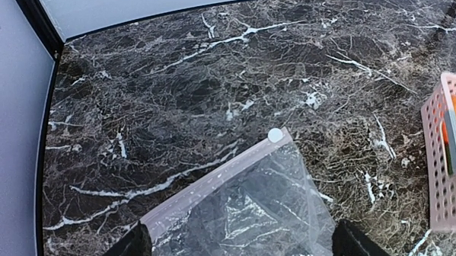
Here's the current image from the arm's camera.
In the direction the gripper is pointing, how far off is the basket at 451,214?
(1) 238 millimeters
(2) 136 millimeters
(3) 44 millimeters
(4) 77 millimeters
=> 4
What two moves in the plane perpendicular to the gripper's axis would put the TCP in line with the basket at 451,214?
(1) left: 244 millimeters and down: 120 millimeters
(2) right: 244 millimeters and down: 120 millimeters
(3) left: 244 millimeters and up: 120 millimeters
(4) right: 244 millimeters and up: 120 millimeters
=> 2
